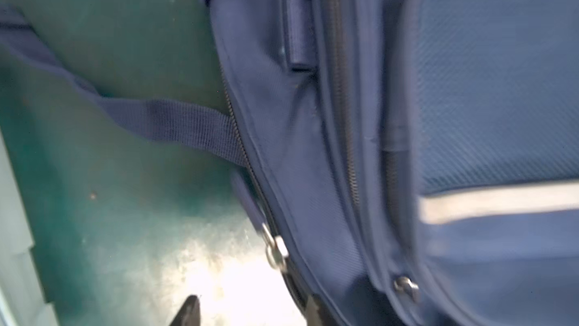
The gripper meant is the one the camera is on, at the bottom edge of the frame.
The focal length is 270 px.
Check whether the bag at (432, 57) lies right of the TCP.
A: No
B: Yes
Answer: B: Yes
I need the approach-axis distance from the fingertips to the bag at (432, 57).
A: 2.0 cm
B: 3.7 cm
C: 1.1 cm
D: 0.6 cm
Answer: B: 3.7 cm
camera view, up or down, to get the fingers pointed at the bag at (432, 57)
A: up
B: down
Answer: A: up
